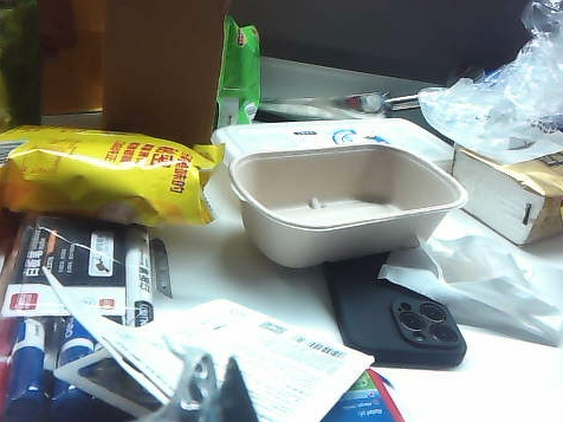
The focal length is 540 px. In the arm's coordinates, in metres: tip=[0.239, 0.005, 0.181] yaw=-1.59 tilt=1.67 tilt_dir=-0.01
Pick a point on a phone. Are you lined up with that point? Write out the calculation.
Phone: at (393, 315)
Going straight down, the gripper lands: below the image
Gap right in the image ≈ 0.108 m
Gap up in the image ≈ 0.217 m
Image right, in the arm's axes = (cos(yaw), sin(yaw)) = (cos(-1.59), sin(-1.59)) = (-0.019, -1.000)
Image up, in the arm's axes = (-sin(yaw), cos(yaw)) = (1.000, -0.019)
Move = gap right * image right + gap up * image up = 0.108 * (-0.019, -1.000) + 0.217 * (1.000, -0.019) = (0.215, -0.112) m
Goal = tip + move = (0.239, 0.005) + (0.215, -0.112) = (0.454, -0.107) m
Distance to move = sqrt(0.215^2 + (-0.112)^2) = 0.242 m
Lined up (within 0.02 m)? 0.242 >= 0.02, so no
